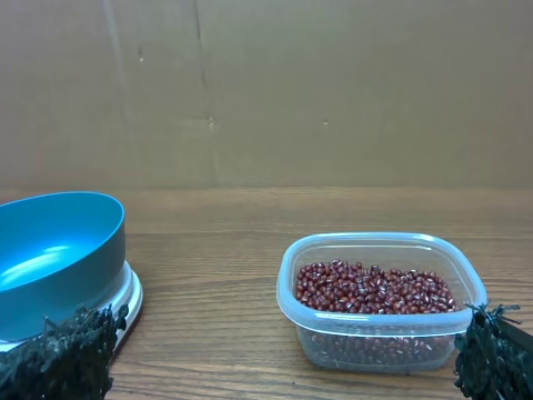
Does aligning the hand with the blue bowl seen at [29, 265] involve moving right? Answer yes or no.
No.
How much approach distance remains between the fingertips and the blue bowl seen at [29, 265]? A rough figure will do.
9 in.
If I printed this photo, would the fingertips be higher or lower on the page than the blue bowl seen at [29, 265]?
Lower.
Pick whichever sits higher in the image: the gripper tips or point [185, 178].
Point [185, 178].
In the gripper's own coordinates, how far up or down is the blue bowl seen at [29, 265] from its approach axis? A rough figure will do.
6 in down.
